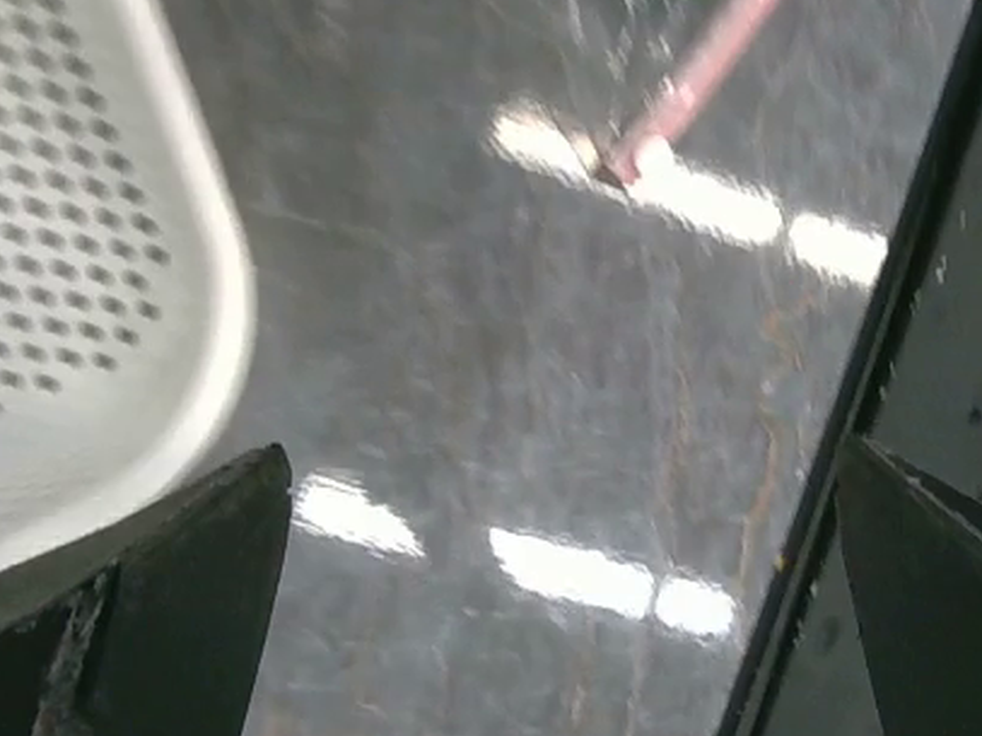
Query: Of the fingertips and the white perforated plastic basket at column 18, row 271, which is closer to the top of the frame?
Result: The white perforated plastic basket at column 18, row 271.
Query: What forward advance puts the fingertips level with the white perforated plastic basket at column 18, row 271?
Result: Roughly 155 mm.
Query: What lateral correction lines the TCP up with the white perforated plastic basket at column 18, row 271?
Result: Left by 196 mm.
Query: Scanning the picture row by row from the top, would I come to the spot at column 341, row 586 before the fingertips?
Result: No.
